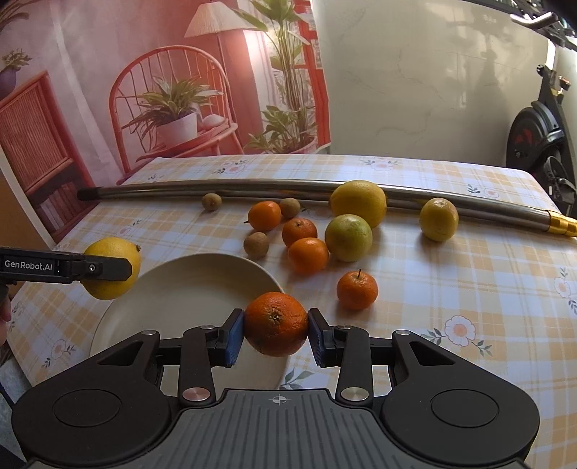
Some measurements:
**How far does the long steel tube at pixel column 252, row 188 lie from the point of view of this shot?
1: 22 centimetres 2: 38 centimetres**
2

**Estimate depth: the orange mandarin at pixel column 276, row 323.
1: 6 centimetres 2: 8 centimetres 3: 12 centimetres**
3

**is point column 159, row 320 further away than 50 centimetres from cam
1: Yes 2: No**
2

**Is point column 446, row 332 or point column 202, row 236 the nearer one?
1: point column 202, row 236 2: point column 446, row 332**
2

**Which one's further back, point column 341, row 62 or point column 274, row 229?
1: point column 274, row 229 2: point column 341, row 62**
2

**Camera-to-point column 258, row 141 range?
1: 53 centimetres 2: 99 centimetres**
2

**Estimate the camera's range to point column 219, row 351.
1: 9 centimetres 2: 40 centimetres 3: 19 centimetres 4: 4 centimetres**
1

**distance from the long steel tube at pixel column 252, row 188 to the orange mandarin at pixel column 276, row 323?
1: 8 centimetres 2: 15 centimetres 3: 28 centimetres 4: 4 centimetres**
3

